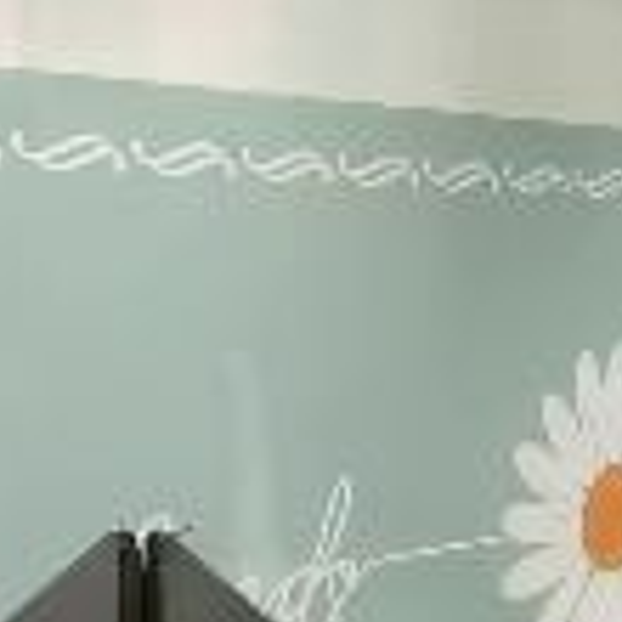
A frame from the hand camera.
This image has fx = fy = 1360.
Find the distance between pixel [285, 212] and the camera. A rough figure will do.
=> Its depth is about 37 centimeters.
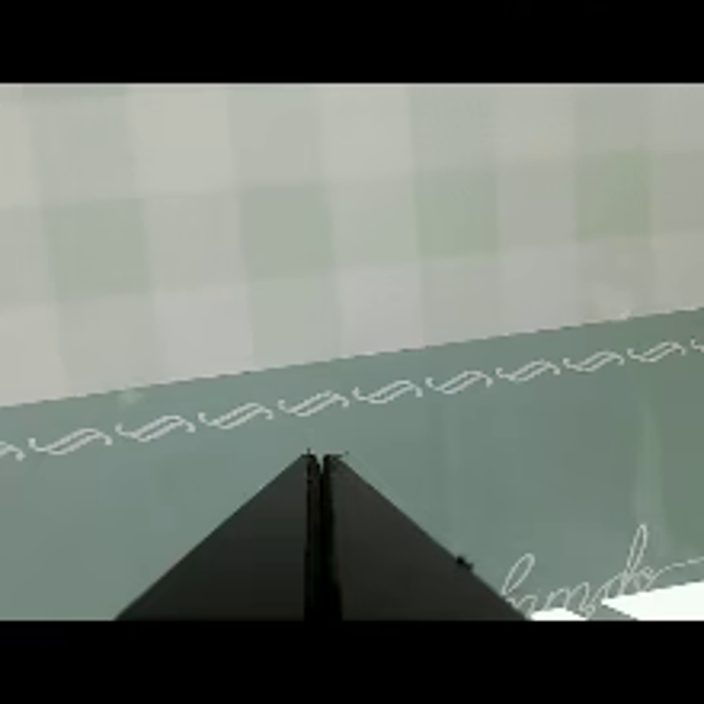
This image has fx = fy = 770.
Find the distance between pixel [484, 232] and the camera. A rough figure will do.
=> Its depth is about 35 centimeters.
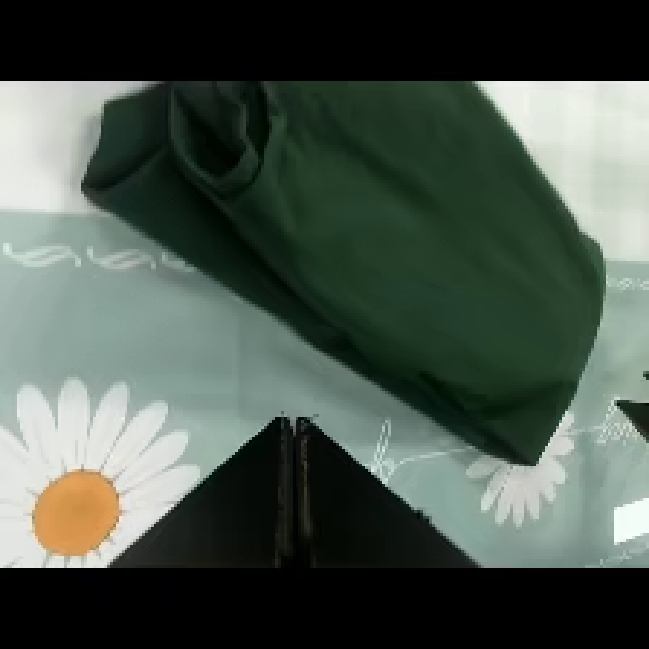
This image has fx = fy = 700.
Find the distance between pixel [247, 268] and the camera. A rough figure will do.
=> Its depth is about 35 centimeters.
